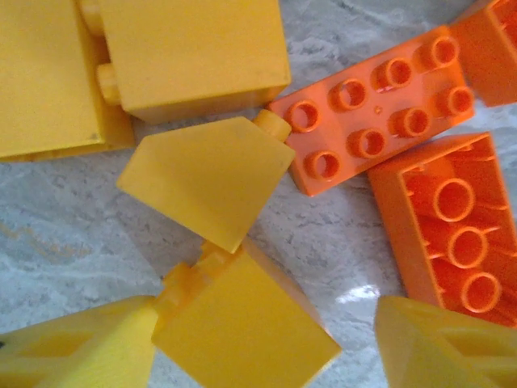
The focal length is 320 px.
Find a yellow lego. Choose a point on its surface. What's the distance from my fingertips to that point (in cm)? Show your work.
Where the fingertips would meet: at (266, 313), depth ≈ 9.3 cm
Yellow lego: at (189, 58), depth ≈ 6.9 cm
Forward = object depth - fingertip depth = 6.9 - 9.3 = -2.4 cm
Right of the fingertips ≈ -1.7 cm
Down from the fingertips ≈ -6.5 cm
Distance = √(forward² + right² + down²) = √((-2.4)² + (-1.7)² + (-6.5)²) = 7.1 cm
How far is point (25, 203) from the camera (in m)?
0.096
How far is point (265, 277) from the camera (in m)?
0.076
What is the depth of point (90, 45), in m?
0.068
